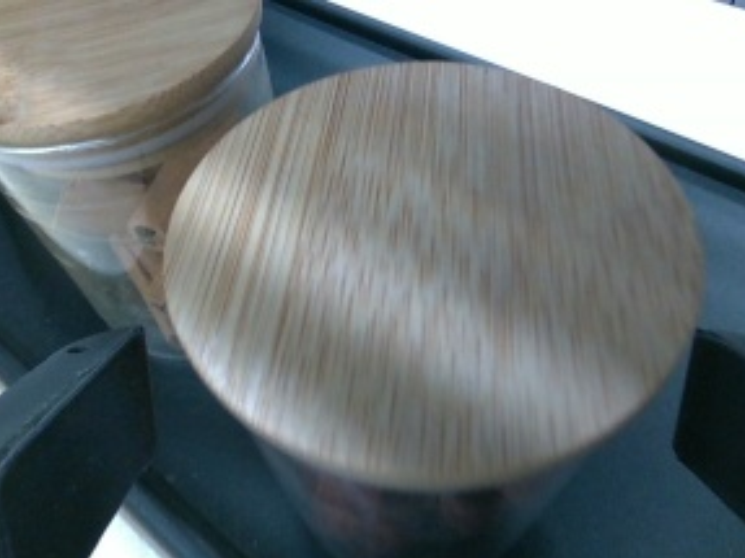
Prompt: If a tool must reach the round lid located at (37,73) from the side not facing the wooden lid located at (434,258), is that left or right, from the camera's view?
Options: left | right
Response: left

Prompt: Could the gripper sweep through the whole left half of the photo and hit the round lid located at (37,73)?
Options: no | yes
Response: yes

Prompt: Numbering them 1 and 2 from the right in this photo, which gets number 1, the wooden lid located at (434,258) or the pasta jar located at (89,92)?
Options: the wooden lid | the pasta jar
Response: the wooden lid

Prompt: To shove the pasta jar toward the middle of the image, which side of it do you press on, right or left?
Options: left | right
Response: left

